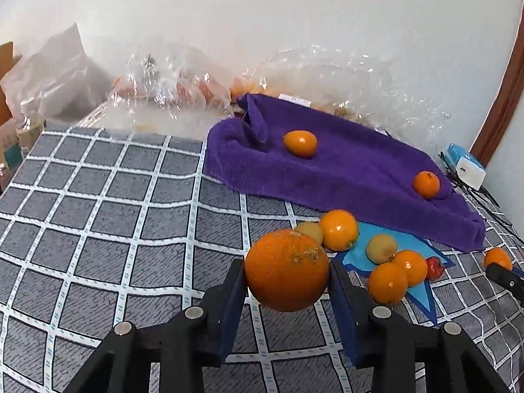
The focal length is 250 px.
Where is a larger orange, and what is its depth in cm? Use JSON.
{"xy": [285, 265], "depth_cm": 10.0}
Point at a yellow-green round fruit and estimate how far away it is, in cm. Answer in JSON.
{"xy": [382, 246], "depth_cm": 19.3}
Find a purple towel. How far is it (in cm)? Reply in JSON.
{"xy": [362, 172], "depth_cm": 31.8}
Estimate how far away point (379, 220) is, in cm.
23.8
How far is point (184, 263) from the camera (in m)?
0.145
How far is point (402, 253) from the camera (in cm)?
18.7
